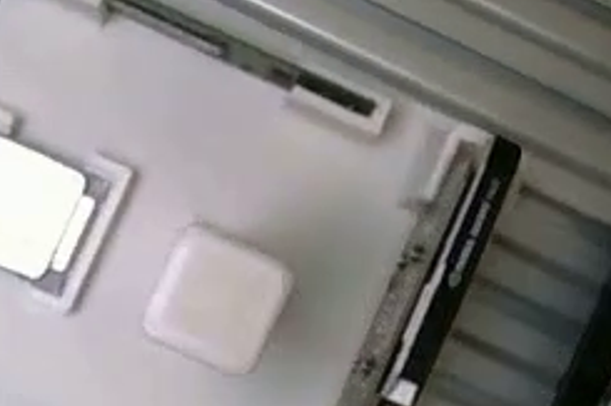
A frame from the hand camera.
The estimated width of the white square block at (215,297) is 2.8 centimetres.
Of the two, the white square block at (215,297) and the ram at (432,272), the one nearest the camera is the white square block.
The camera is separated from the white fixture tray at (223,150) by 37.2 centimetres.
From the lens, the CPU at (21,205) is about 35.5 centimetres away.
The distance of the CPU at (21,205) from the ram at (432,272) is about 14.9 centimetres.
